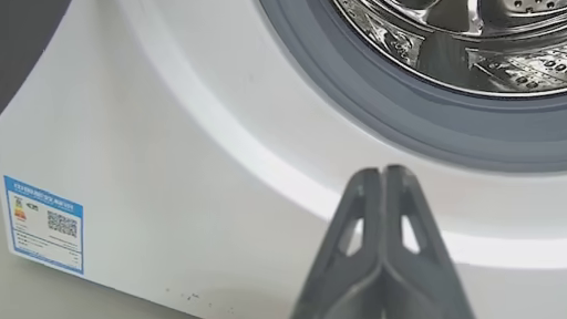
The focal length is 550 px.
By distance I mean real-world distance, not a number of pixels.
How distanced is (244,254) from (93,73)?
0.613 ft

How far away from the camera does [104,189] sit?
1.569 feet

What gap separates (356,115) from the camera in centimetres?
38.0

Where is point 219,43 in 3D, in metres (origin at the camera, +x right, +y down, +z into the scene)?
(-0.041, -0.076, 0.377)

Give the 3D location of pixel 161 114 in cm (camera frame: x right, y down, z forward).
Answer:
(-8.3, -3.1, 40.6)

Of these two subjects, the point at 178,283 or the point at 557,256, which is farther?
the point at 178,283

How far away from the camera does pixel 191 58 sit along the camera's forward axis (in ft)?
1.28

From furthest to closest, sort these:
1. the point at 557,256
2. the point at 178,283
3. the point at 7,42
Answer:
the point at 178,283 → the point at 557,256 → the point at 7,42

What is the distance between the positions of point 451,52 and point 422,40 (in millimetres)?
44

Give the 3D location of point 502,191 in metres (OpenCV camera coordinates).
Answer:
(0.161, 0.024, 0.387)

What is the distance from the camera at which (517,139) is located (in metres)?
0.36

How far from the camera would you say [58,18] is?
30.1 centimetres

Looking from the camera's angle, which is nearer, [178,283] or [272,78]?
[272,78]

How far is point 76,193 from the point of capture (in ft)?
1.61

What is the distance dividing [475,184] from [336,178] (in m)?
0.11

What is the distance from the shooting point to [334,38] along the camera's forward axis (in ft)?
1.20

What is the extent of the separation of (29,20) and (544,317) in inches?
16.53

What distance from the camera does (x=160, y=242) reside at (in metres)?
0.50

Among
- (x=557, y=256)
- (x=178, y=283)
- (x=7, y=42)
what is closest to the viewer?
(x=7, y=42)

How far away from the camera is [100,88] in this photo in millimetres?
406

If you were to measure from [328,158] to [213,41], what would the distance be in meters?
0.12

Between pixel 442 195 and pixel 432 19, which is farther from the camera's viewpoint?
pixel 432 19

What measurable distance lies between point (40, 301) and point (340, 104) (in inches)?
15.07
